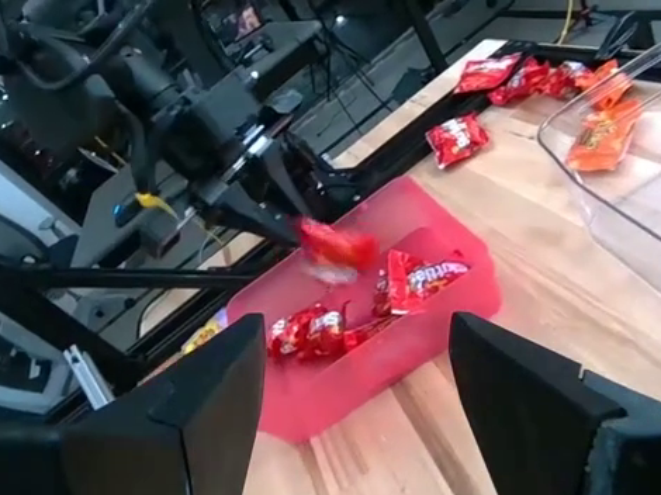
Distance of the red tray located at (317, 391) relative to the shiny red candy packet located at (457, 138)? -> about 15in
